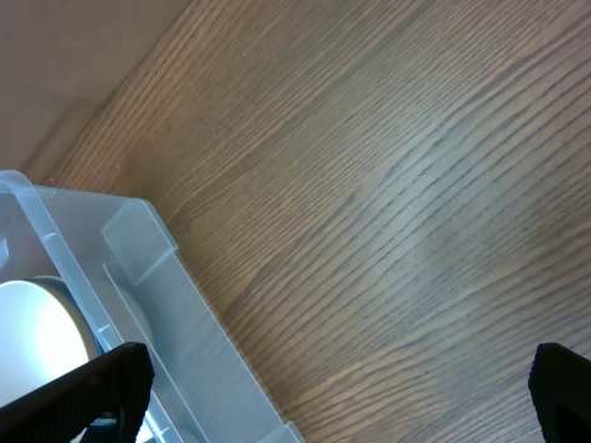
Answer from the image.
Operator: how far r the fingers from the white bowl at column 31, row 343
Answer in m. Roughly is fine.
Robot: 0.42
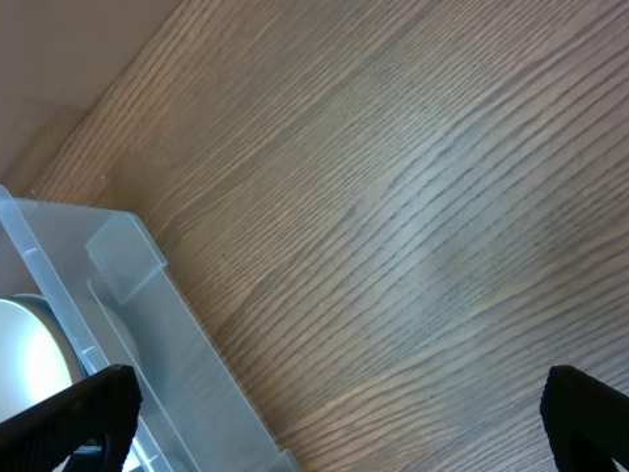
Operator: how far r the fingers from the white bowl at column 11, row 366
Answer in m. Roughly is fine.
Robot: 0.43
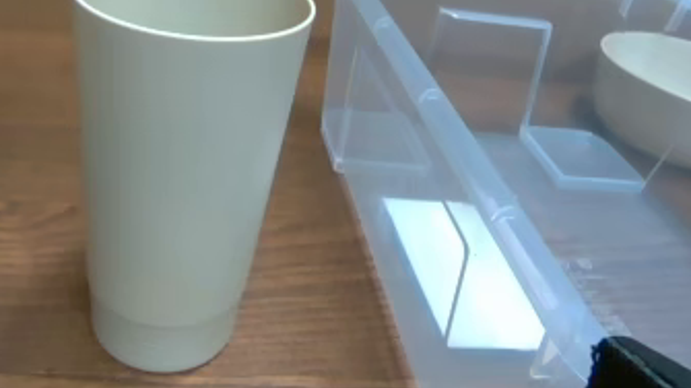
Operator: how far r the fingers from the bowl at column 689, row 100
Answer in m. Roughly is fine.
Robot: 0.45
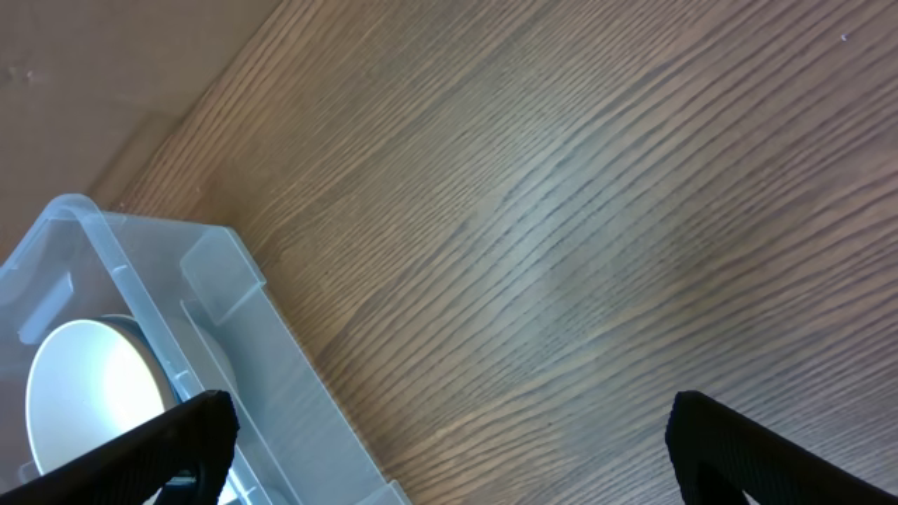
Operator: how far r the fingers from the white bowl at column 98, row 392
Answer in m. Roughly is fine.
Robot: 0.42
